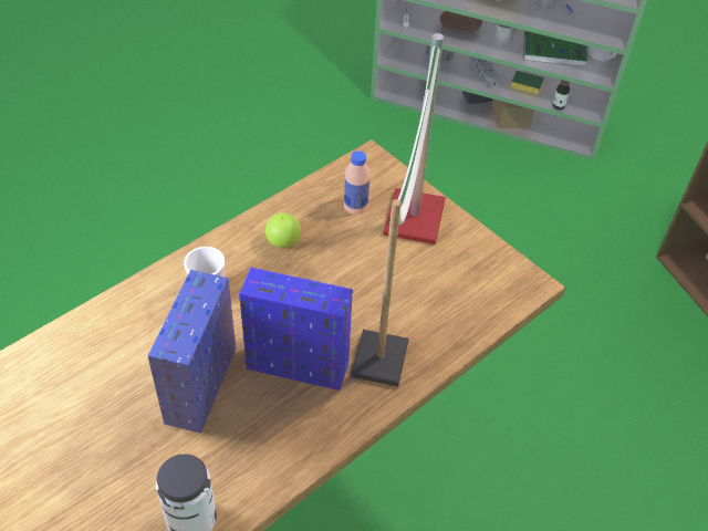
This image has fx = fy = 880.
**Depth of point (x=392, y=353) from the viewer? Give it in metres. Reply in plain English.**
Its depth is about 1.57 meters.

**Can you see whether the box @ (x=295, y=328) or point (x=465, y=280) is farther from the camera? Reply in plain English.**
That would be point (x=465, y=280).

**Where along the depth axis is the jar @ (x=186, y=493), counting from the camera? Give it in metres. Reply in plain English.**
Around 1.25 meters.

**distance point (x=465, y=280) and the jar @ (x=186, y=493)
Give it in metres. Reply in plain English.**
About 0.71 meters.

